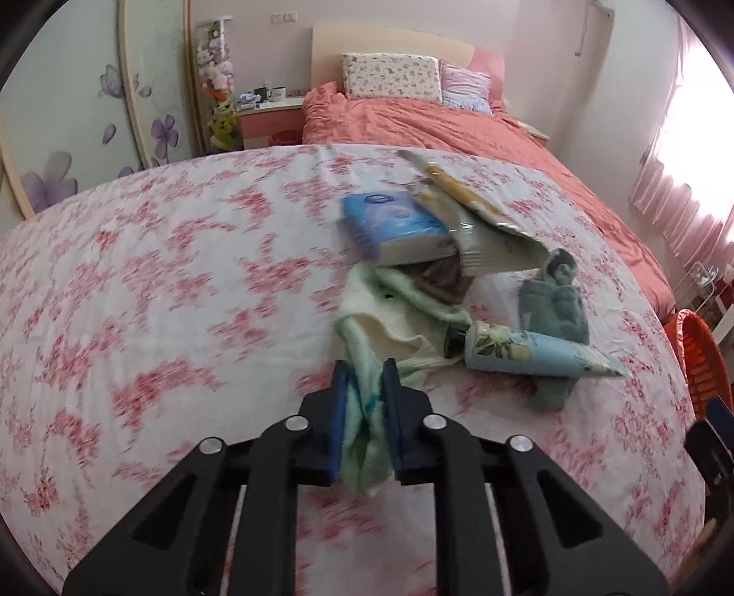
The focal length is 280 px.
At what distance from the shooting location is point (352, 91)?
1409 mm

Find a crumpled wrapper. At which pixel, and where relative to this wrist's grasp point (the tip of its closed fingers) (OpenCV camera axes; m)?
(482,216), offset (0.068, -0.083, 0.018)

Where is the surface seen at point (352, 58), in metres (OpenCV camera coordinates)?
(-0.082, -1.539, 1.321)

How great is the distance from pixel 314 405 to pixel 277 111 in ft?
6.08

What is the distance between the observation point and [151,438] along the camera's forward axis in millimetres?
95

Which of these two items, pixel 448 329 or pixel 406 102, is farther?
pixel 406 102

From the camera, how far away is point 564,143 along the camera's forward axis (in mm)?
2106

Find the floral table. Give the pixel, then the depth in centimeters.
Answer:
(184, 298), 14.8 centimeters

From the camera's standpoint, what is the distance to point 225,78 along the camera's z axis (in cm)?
126.6

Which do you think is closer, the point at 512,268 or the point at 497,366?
the point at 497,366

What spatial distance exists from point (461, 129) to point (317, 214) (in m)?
1.46

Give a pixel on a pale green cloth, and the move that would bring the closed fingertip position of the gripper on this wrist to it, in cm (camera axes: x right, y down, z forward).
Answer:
(367,431), offset (0.1, 1.5, -3.1)

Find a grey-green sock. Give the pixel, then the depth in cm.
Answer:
(553, 303), 14.9 cm

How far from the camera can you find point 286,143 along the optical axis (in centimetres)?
144.1

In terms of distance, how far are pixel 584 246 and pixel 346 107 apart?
144.2cm

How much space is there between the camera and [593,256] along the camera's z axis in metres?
0.22

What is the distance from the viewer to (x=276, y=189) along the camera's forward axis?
22.9 centimetres

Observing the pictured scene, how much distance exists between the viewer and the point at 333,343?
0.14m

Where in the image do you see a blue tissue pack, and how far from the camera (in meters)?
(395, 225), 0.163 meters

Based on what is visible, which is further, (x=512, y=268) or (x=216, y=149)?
(x=216, y=149)

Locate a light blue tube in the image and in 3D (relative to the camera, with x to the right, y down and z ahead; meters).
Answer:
(528,351), at (0.077, 0.025, 0.117)

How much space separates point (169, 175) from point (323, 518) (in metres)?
0.36

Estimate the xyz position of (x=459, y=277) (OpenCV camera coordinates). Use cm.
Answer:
(5.4, -1.3, 15.5)
